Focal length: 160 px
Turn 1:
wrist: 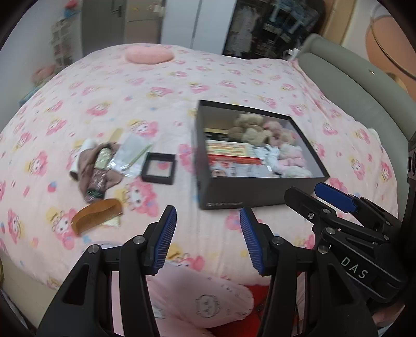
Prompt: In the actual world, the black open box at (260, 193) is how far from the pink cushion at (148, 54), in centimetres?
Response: about 88.1 centimetres

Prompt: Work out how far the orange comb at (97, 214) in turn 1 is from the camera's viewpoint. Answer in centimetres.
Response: about 24.9 centimetres

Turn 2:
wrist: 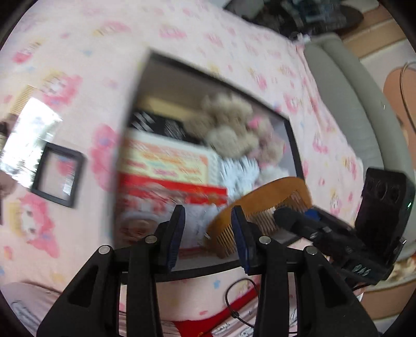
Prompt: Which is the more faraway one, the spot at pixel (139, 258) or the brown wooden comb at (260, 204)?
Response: the brown wooden comb at (260, 204)

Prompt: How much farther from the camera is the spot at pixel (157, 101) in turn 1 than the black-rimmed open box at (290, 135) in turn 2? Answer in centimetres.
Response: 19.7 centimetres

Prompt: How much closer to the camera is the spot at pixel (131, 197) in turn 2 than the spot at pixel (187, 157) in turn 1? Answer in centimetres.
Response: 23.7 centimetres

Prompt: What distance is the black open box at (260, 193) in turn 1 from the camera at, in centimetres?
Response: about 29.3 centimetres

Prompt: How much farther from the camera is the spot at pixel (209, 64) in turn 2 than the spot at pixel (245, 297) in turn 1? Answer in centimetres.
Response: 13.3 centimetres

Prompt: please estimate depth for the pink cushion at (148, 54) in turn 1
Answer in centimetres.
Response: about 66.7 centimetres

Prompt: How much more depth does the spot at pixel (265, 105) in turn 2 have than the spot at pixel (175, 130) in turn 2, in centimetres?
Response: about 4.8 centimetres

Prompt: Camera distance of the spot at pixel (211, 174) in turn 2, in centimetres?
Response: about 21.1 centimetres

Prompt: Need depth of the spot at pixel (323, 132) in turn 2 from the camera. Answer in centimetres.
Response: about 46.9 centimetres

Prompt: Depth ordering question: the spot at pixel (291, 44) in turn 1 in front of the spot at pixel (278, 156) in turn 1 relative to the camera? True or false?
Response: false

